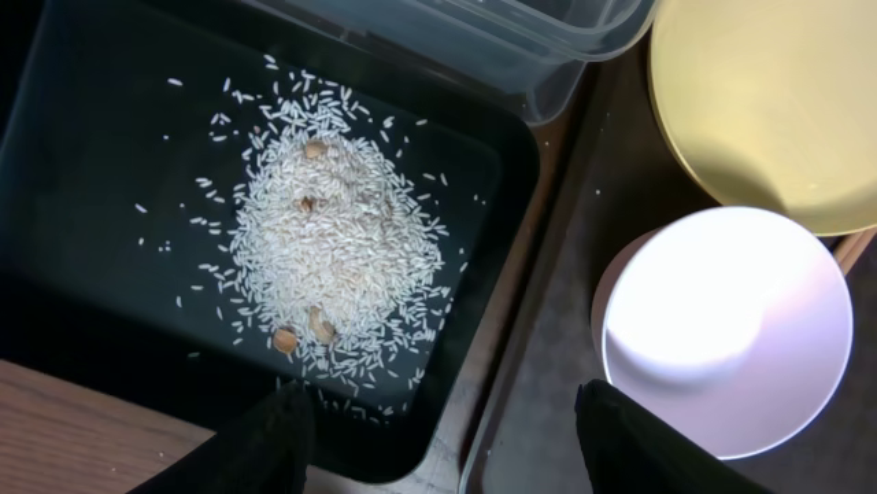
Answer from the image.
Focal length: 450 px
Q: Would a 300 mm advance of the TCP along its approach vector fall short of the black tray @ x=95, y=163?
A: no
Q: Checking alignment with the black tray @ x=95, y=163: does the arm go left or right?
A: left
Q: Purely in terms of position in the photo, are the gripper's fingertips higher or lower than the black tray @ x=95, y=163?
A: lower
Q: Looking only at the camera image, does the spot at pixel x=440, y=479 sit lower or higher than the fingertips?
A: lower
